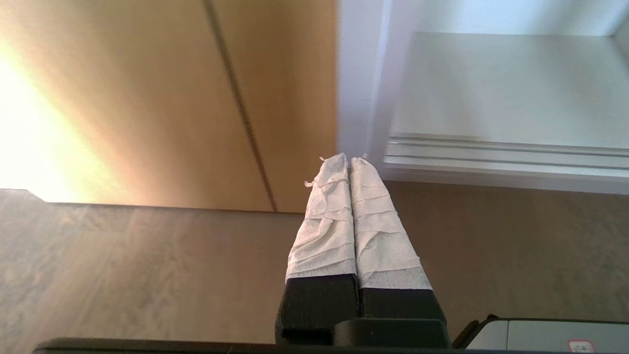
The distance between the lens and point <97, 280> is 76 centimeters.
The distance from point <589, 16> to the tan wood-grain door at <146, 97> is 129 centimeters.
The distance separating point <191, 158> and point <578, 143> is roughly 95 centimeters.
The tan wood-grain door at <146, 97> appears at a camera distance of 52 centimeters.
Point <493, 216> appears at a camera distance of 80 centimeters.
